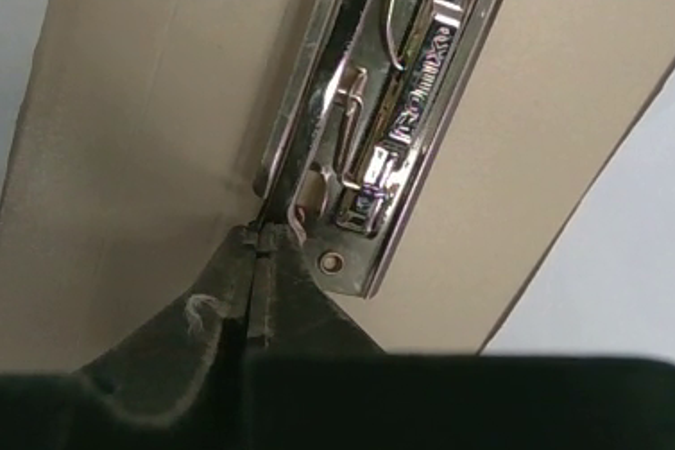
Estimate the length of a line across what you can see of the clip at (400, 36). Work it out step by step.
Actual size ~ 3.1 cm
Edge pixels: (318, 3), (472, 66)
Size in the image = sqrt((472 - 318)**2 + (66 - 3)**2) = 166 px
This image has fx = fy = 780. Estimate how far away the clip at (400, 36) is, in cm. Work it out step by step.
Distance = focal length * actual size / size in the image = 780 * 3.1 / 166 = 14.6 cm
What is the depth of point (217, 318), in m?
0.094
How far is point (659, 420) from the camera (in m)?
0.032
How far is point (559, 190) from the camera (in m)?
0.162
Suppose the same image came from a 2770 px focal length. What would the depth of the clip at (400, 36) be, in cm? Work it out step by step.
Distance = focal length * actual size / size in the image = 2770 * 3.1 / 166 = 51.7 cm
